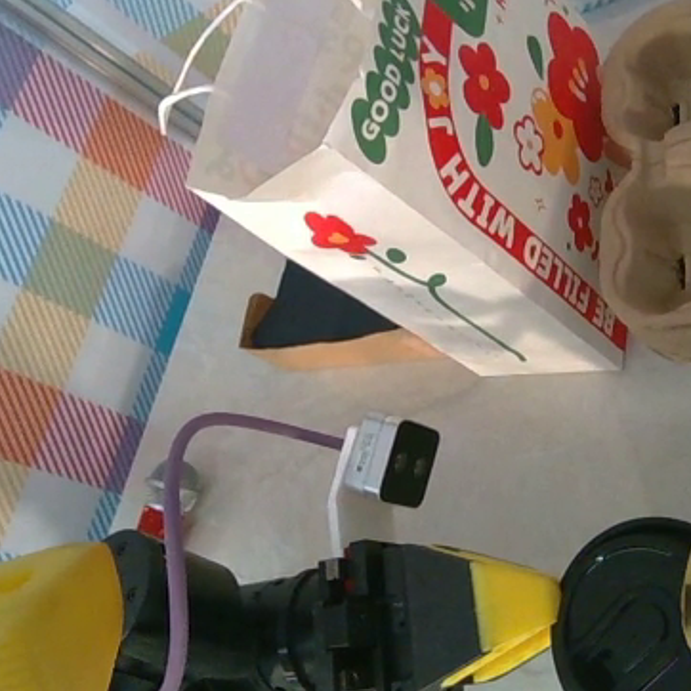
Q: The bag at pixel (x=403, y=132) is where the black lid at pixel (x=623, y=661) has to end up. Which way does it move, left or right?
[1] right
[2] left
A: 2
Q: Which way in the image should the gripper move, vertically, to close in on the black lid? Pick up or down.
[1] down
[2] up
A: 1
